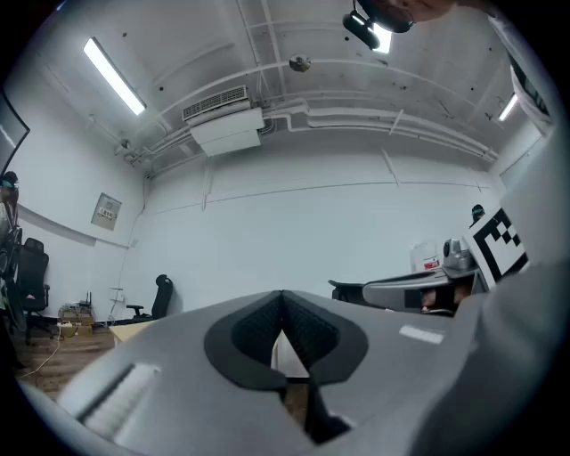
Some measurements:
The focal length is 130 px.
<question>The spot at (215, 175) — depth?</question>
<answer>6.6 ft.</answer>
<question>Depth to the spot at (377, 118), please.</question>
<answer>4.5 ft.</answer>
<question>The spot at (295, 175) is further than the spot at (301, 217) by how much?</question>
<answer>0.8 ft.</answer>
